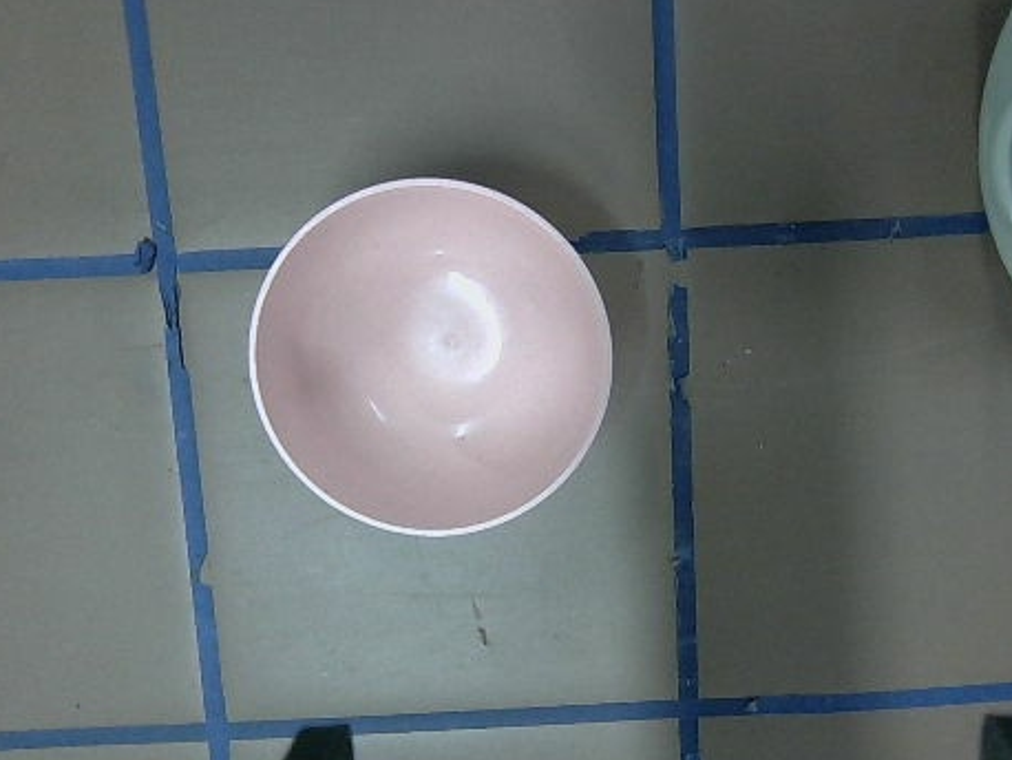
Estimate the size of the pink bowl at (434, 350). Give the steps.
Real size: about 15.0 cm
Edge pixels: (250, 357), (610, 357)
Apparent size = 610 - 250 = 360 px
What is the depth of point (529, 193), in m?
0.47
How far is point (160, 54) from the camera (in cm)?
46.2
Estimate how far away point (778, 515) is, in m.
0.50
